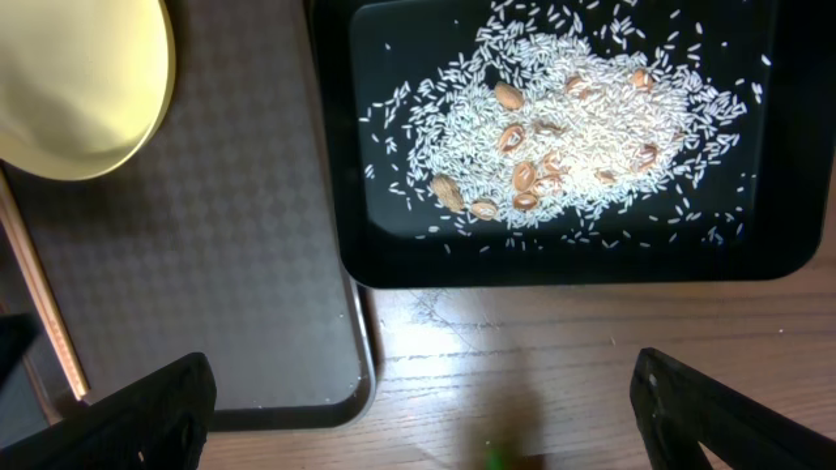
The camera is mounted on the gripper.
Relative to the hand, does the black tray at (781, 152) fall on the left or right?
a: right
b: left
a
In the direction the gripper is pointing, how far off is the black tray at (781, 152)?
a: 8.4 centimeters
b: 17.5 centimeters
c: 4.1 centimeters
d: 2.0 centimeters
b
